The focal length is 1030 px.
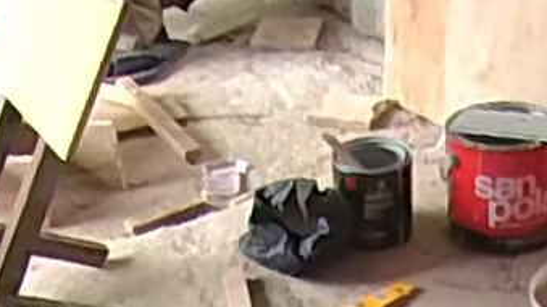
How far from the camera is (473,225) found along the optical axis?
1376 millimetres

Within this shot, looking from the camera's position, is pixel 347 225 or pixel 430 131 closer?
pixel 347 225

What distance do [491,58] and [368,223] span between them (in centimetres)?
39.0

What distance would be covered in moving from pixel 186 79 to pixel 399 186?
83.0 cm

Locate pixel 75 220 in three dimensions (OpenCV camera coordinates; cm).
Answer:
(-31.0, 10.5, 159.8)

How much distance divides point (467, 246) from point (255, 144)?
20.14 inches

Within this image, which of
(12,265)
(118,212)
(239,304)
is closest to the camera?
(12,265)

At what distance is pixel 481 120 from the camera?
4.398 feet

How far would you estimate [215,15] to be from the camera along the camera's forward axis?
7.880 ft

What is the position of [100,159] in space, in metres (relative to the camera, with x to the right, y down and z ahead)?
(-0.274, 0.009, 1.629)

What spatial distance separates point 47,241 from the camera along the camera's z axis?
138.0cm

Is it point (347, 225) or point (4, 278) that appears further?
point (347, 225)

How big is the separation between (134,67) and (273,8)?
471 mm

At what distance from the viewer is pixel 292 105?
1952 mm

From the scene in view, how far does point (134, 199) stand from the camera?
163.4 centimetres

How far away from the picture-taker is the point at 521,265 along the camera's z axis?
4.361 feet

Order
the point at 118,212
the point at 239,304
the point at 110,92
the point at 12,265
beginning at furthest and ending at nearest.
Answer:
the point at 110,92, the point at 118,212, the point at 239,304, the point at 12,265

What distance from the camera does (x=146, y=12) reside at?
81.32 inches

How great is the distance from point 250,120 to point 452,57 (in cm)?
43.3

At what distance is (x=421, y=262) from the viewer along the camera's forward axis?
1365mm

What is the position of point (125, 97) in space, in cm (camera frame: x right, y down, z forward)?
(-27.7, -10.4, 192.2)

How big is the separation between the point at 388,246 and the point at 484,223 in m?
0.130

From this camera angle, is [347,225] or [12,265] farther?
[347,225]
